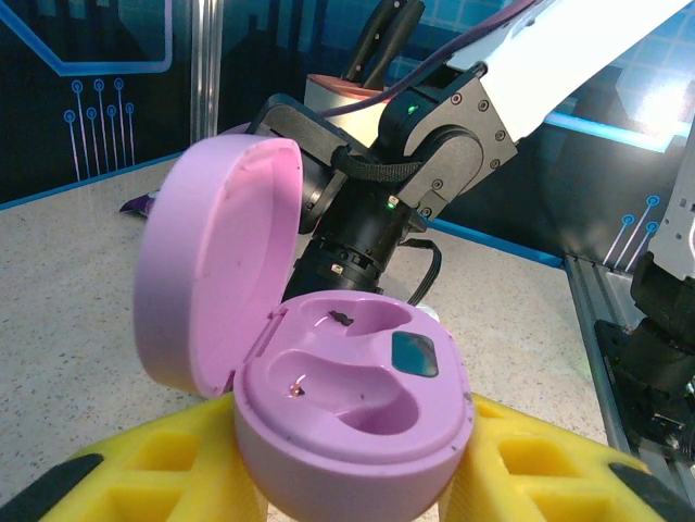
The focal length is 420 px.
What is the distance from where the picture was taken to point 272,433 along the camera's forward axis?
0.209 feet

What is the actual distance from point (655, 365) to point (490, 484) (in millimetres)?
456

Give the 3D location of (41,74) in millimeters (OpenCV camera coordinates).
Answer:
(-395, -240, 541)

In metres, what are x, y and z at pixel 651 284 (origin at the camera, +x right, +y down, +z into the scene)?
(0.290, 0.023, 0.400)

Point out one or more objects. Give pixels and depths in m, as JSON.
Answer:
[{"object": "lilac charging case", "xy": [359, 397], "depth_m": 0.072}]

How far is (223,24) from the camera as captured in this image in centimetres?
76.4

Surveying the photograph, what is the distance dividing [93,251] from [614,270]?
0.770 meters

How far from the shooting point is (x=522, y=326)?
503 millimetres

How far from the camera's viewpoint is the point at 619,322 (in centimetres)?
55.5

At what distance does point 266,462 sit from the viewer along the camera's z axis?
0.064 meters

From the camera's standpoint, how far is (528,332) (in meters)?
0.496

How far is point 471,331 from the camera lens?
0.476 m

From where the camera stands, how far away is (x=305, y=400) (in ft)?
0.229

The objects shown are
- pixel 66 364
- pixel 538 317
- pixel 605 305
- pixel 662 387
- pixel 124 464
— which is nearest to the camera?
pixel 124 464

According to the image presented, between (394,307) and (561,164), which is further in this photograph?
(561,164)

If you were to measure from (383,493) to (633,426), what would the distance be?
42.5 centimetres

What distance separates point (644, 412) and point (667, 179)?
1.331 ft

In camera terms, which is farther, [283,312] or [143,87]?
[143,87]
